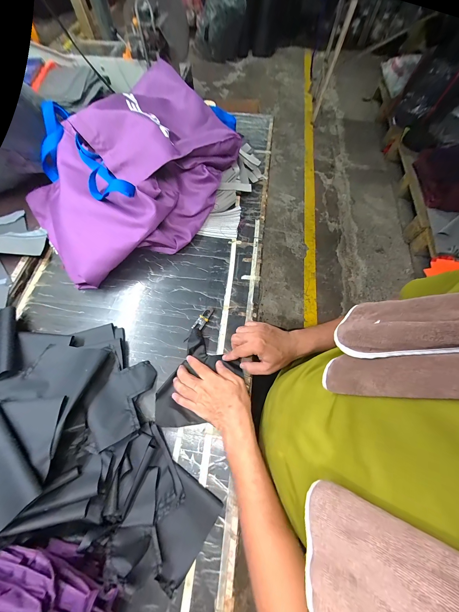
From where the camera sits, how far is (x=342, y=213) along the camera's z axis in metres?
1.584

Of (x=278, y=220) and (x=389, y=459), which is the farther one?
(x=278, y=220)

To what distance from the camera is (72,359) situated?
452 mm

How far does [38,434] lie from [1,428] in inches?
2.06

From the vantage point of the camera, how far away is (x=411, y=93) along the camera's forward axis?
4.934 ft

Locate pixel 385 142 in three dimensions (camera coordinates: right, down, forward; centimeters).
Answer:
(126.0, -132.4, 176.0)

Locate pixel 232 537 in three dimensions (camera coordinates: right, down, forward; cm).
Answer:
(0.4, 39.1, 36.7)

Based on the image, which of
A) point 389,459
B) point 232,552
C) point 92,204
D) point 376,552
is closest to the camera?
point 376,552

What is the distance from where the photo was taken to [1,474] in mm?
315

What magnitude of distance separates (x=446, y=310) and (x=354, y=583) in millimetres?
228

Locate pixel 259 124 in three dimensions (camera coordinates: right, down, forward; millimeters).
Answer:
(115, -686, 821)

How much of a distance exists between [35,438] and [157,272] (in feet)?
1.299

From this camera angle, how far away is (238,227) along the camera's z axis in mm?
618

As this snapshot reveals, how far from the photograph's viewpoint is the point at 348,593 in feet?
0.515

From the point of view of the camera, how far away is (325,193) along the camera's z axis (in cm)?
172.5

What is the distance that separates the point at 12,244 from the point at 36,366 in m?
0.360

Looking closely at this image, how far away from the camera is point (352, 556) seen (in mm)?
161

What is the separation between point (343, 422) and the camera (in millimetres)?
258

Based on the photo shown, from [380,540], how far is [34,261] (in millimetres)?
828

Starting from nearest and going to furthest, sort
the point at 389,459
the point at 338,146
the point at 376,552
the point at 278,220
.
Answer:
the point at 376,552 → the point at 389,459 → the point at 278,220 → the point at 338,146

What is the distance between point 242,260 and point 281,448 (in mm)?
426

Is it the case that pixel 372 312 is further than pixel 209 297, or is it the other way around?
pixel 209 297

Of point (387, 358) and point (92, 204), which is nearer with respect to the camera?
point (387, 358)
